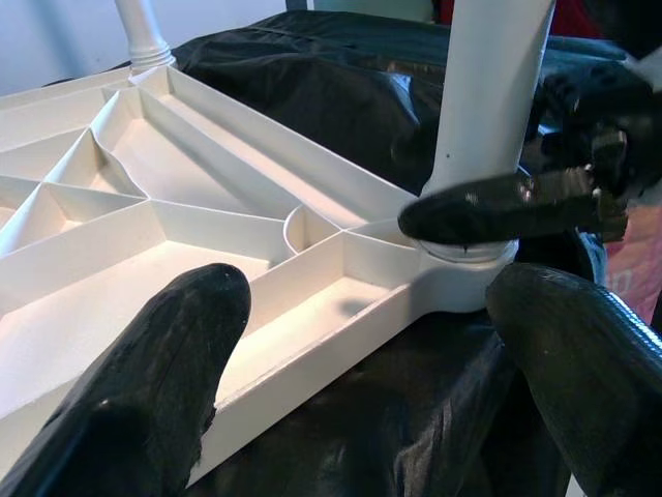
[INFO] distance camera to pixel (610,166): 153 millimeters.
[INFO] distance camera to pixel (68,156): 297 millimeters.
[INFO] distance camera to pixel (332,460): 159 millimeters.
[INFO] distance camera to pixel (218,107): 388 millimeters.
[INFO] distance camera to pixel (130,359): 62 millimeters.
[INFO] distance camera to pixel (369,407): 175 millimeters.
